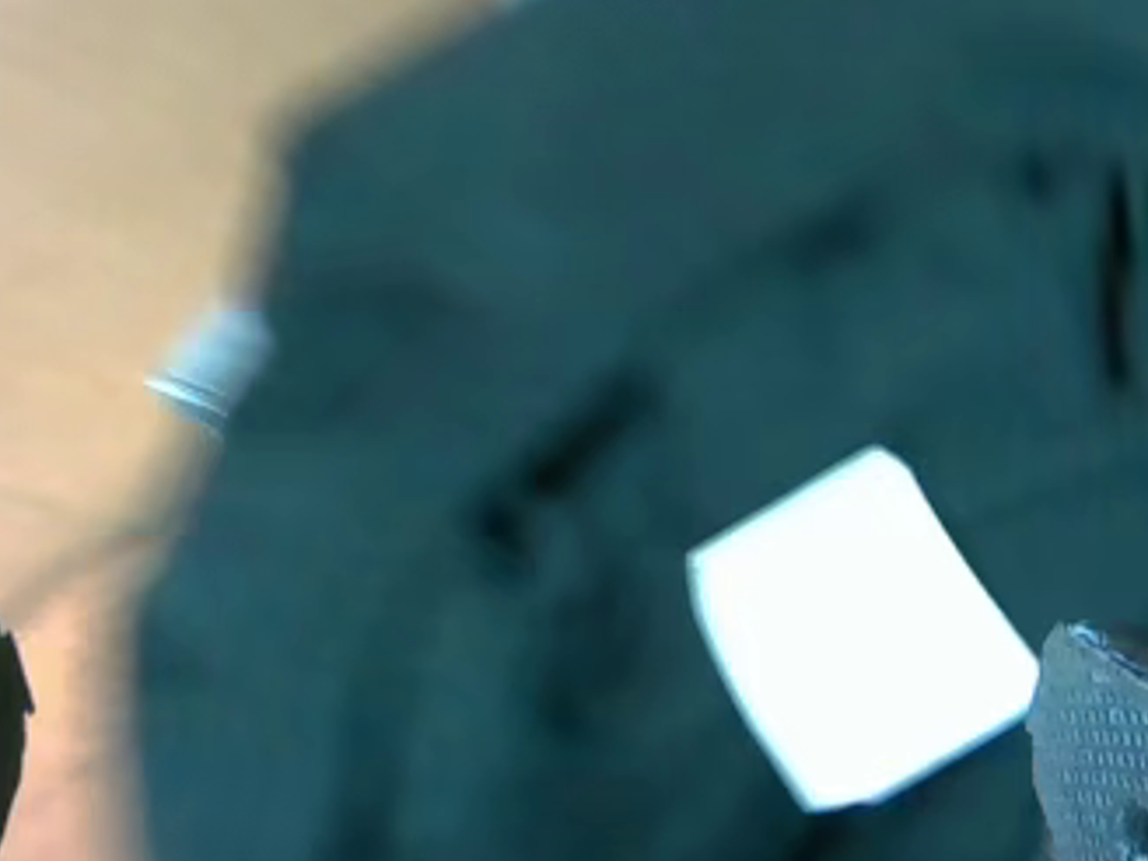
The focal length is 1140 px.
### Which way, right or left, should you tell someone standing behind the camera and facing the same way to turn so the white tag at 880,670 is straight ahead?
Right

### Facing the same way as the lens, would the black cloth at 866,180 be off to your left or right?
Right

